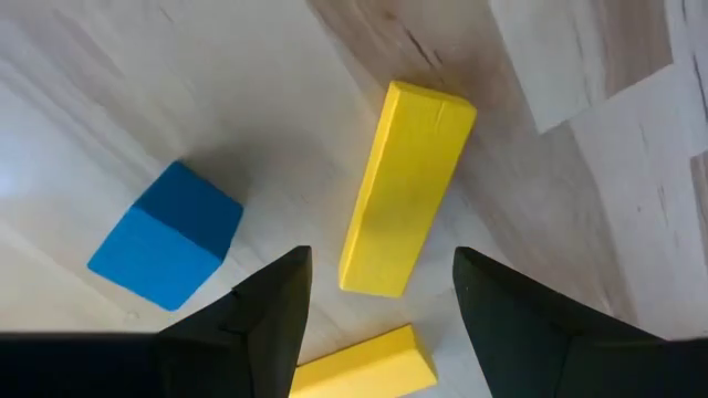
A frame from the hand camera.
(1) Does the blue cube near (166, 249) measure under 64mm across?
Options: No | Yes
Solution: Yes
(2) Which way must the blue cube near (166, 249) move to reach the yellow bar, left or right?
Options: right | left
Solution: right
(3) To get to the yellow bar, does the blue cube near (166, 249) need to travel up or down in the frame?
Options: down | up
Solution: up
